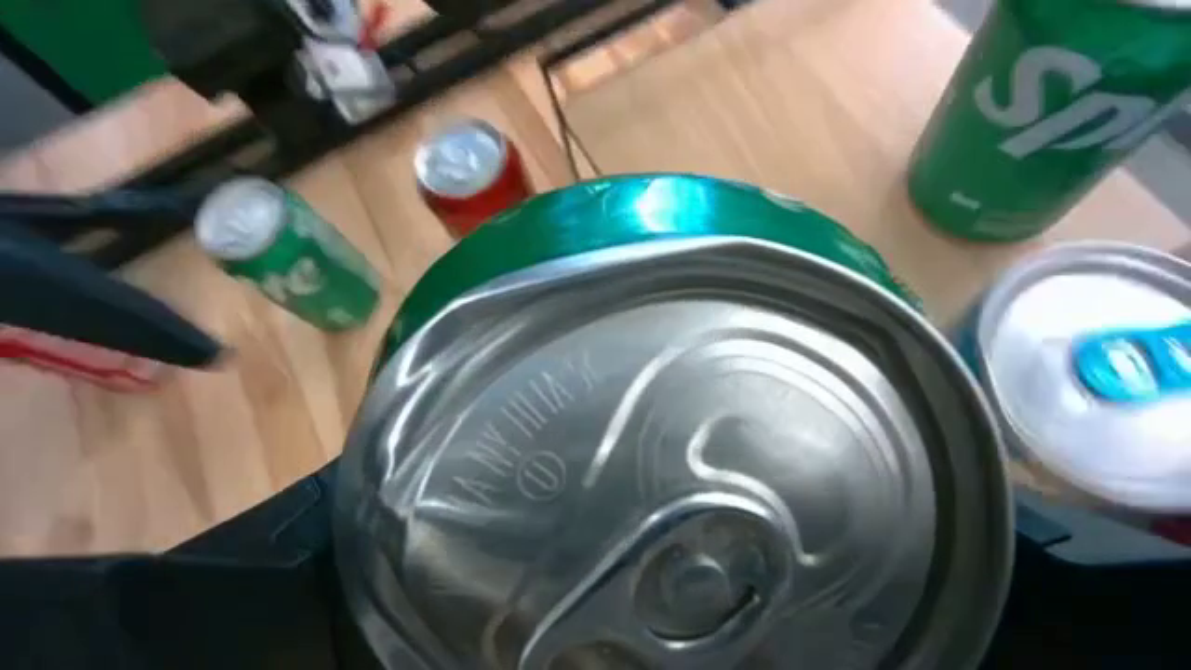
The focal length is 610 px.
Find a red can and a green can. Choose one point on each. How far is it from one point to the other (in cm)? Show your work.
Red can: pixel (473, 183), depth ≈ 34.6 cm
Green can: pixel (1069, 84), depth ≈ 17.7 cm
Gap across the image ≈ 21.0 cm
Depth gap = 34.6 - 17.7 = 16.9 cm
Straight-line distance = √(gap across the image² + depth gap²) = √(21.0² + 16.9²) = 27.0 cm
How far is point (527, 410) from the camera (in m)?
0.065
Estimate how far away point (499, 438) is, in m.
0.064
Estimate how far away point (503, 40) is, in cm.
53.1
